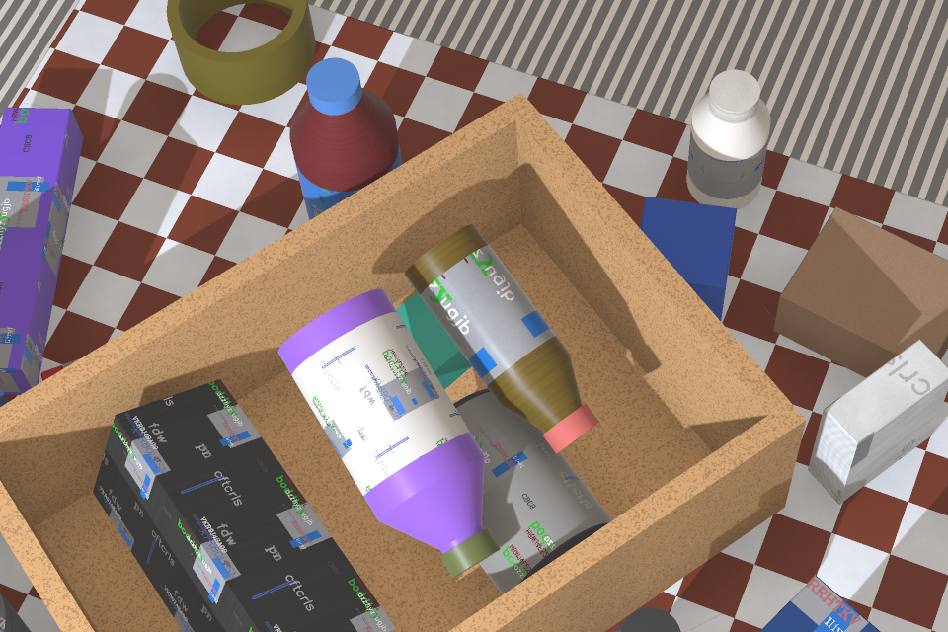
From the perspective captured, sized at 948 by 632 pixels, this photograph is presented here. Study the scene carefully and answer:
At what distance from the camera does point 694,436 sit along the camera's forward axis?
114.0cm

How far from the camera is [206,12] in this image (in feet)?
4.27

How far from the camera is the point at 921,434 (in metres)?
1.12

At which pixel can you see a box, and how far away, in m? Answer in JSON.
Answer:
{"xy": [865, 296], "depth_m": 1.131}

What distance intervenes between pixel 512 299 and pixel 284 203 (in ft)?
0.77

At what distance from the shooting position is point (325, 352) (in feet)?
3.33

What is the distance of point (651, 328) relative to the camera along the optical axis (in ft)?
3.63

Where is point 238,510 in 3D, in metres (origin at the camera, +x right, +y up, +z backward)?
(-0.128, -0.105, -1.044)

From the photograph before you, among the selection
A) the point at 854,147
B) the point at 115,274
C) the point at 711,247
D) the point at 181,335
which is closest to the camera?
the point at 181,335

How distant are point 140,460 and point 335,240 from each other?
0.17 meters

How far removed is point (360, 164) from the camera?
43.37 inches

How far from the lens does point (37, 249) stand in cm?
118.6

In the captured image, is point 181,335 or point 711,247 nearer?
point 181,335

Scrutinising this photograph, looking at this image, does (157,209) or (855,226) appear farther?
(157,209)

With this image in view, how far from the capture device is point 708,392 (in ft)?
3.55

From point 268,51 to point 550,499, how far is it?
0.37 metres

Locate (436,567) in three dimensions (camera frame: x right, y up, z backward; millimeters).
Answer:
(-21, -145, -1110)

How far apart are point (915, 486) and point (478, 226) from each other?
30.5 cm
